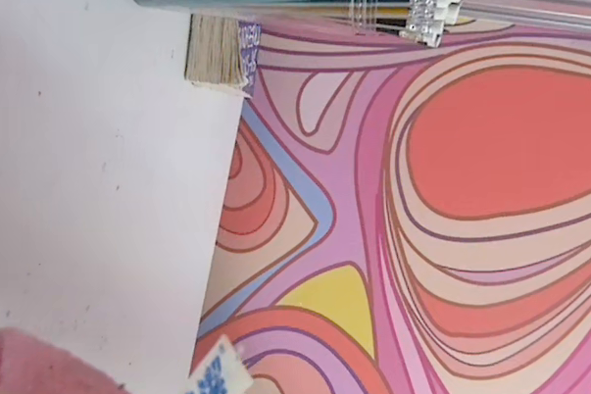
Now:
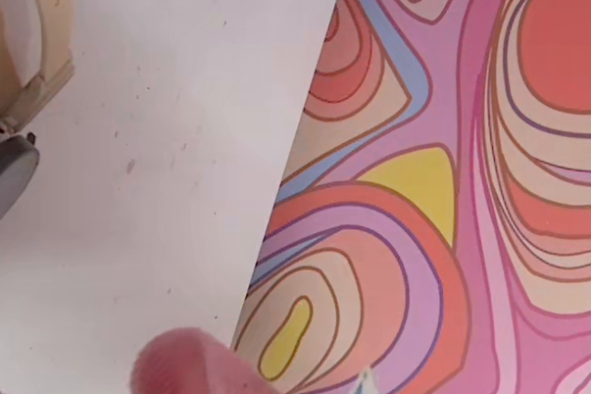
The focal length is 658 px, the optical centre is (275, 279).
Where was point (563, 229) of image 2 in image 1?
[475, 329]
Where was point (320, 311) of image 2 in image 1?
out of view
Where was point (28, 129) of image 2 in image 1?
out of view
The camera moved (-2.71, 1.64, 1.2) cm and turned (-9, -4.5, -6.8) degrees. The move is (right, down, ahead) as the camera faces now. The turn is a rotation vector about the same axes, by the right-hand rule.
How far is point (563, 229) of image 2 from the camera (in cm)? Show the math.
Match in image 1: (475, 329)
Lens distortion: small
Without the rotation = (475, 329) rotated by (9, 4.5, 6.8) degrees = (531, 253)
Parallax in x = 531 − 563 = -32 px
Pixels from centre = 531 − 275 = 256 px
Depth = (focal length × move right − pixels from centre × move ahead) / parallax = (658 × (-2.71) − 256 × 1.2) / (-32) = (-1783.18 − 307.2) / (-32) = -2090.38 / (-32) = 65.3 cm
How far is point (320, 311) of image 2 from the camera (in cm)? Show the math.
Match in image 1: out of view, so can't triangulate
Depth by eye ≈ 70.1 cm
